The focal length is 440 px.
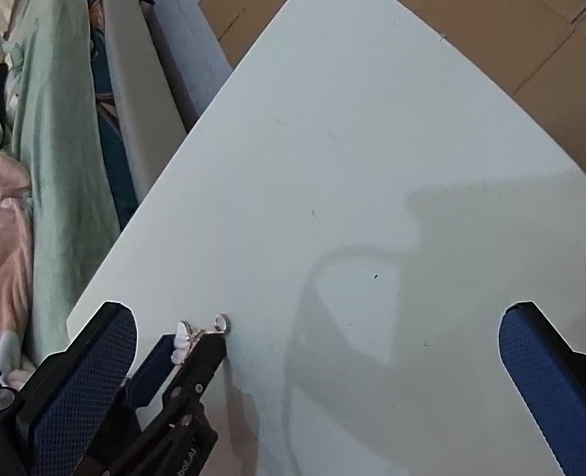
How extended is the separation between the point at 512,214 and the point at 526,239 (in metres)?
0.011

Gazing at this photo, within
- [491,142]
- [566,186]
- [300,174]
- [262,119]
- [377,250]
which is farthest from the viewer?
[262,119]

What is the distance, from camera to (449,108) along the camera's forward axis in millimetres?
171

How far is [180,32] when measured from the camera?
122.6 cm

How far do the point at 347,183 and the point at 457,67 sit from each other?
7.5 centimetres

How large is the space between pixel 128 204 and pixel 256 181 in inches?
18.97

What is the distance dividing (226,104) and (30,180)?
1.733 ft

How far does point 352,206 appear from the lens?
8.04 inches

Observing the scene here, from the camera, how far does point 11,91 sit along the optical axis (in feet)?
2.607

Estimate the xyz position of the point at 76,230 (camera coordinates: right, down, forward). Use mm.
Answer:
(-291, -3, 540)

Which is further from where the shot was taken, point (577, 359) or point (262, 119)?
point (262, 119)

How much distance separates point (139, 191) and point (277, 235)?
52.7 centimetres

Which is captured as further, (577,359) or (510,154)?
(510,154)

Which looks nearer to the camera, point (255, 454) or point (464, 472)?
point (464, 472)

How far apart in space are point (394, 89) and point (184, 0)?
4.411ft

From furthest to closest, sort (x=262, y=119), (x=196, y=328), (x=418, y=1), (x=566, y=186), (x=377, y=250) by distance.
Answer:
(x=418, y=1), (x=196, y=328), (x=262, y=119), (x=377, y=250), (x=566, y=186)

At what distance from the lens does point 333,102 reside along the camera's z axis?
21.6 cm

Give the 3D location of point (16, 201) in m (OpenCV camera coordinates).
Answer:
(-0.434, -0.043, 0.586)

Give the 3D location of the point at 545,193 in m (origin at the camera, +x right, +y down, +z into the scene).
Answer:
(0.093, -0.014, 0.141)

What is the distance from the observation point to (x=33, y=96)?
0.739 metres

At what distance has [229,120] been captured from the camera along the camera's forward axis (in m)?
0.274

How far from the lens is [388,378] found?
18.2cm

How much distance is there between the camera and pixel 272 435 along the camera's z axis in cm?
22.4
